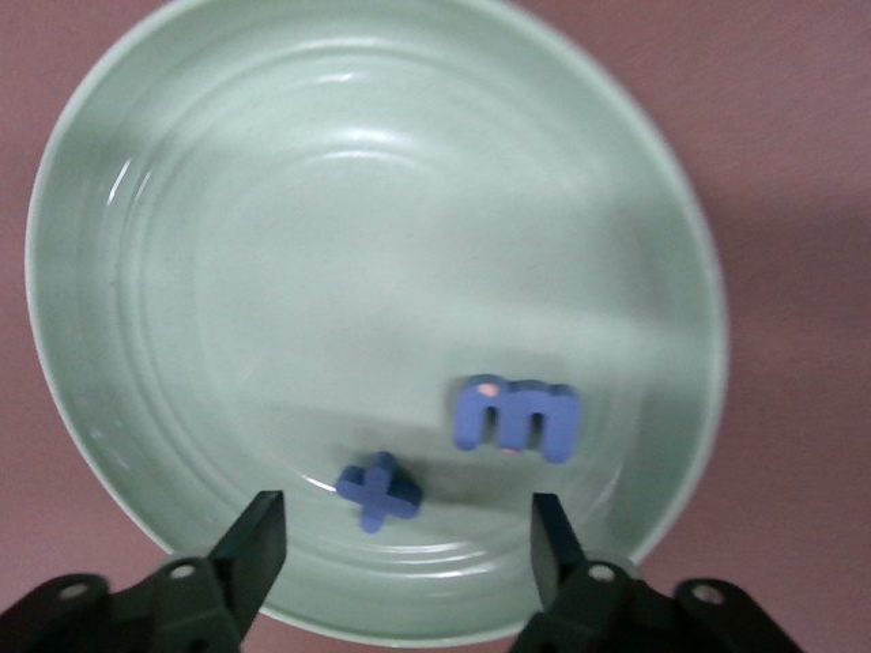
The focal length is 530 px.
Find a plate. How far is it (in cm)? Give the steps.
Pixel: (272, 245)
Endpoints: (31, 323), (724, 323)
Span in pixels = 724 - 31 = 693 px
Real span: about 19.0 cm
Depth = focal length * real span / span in pixels = 530 * 19.0 / 693 = 14.5 cm
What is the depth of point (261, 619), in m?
0.23
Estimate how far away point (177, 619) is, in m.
0.09
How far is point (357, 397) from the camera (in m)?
0.17
